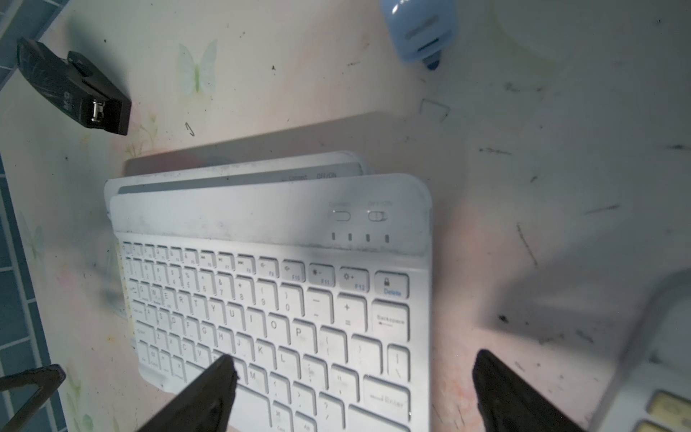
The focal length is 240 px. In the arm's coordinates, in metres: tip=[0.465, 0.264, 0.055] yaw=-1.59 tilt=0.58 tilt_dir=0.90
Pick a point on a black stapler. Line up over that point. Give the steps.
Black stapler: at (70, 83)
Going straight down, the gripper lands at: (366, 340)
Offset right in the picture ~ -0.245 m
Offset up in the picture ~ 0.138 m
Picture right, in the arm's axes = (cos(yaw), sin(yaw)) = (cos(-1.59), sin(-1.59)) = (-0.019, -1.000)
Picture up, in the arm's axes = (-sin(yaw), cos(yaw)) = (1.000, -0.019)
Move = offset right * picture right + offset up * picture up = -0.245 * (-0.019, -1.000) + 0.138 * (1.000, -0.019) = (0.143, 0.242) m
Goal = tip + move = (0.465, 0.264) + (0.143, 0.242) = (0.608, 0.506) m
Length of the move = sqrt(0.143**2 + 0.242**2) = 0.281 m
Lined up already (within 0.02 m)? 0.281 >= 0.02, so no
